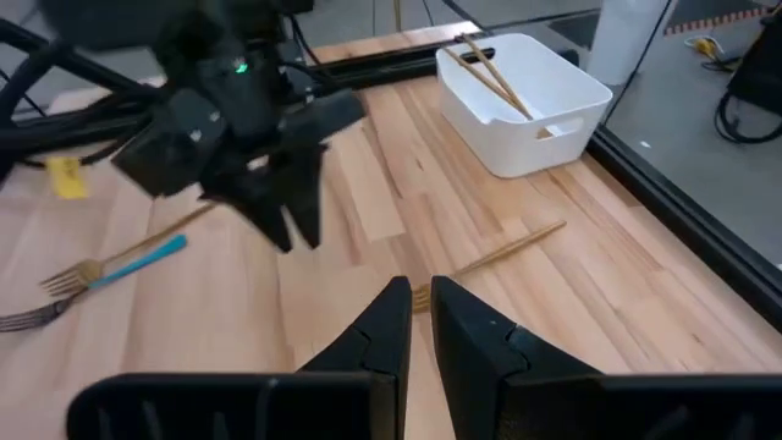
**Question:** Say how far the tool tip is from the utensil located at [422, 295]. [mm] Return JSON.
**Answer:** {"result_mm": 247}

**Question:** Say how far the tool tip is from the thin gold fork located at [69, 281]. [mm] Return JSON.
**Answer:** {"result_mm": 426}

